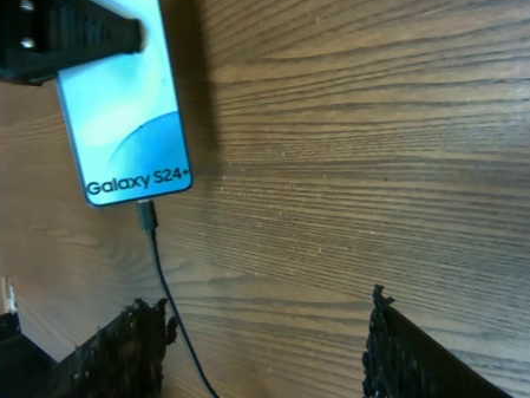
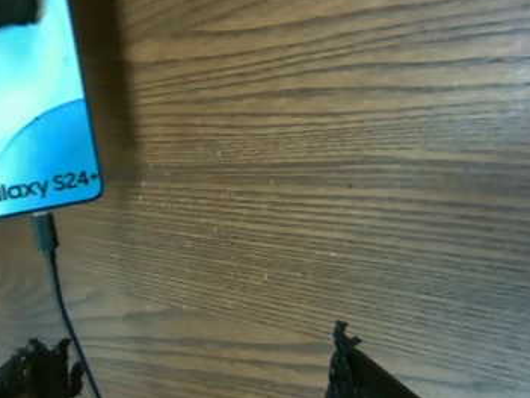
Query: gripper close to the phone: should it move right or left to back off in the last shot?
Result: right
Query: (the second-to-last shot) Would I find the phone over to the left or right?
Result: left
